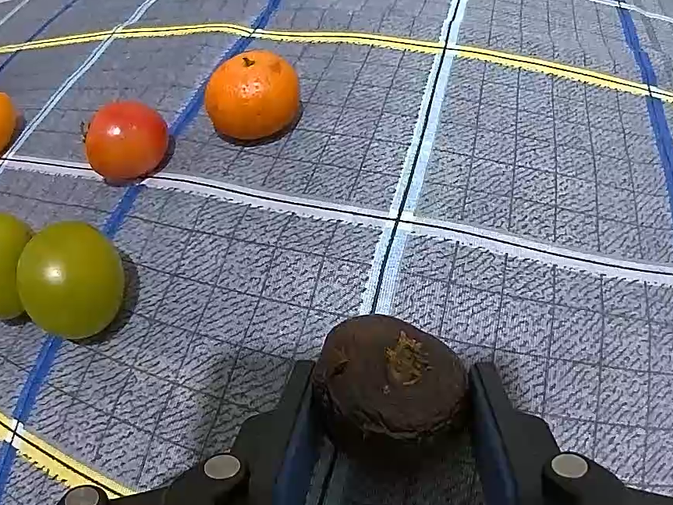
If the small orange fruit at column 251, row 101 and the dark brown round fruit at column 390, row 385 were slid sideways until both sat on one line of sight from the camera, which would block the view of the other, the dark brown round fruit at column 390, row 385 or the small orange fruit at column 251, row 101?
the dark brown round fruit
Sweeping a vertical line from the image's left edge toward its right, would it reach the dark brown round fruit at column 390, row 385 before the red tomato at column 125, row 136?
no
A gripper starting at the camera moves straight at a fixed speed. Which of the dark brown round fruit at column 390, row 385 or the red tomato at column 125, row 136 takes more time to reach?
the red tomato
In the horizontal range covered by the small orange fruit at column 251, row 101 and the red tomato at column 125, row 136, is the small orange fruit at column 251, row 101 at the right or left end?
right
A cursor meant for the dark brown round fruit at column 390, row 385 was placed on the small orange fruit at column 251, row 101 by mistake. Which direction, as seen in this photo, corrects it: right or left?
right
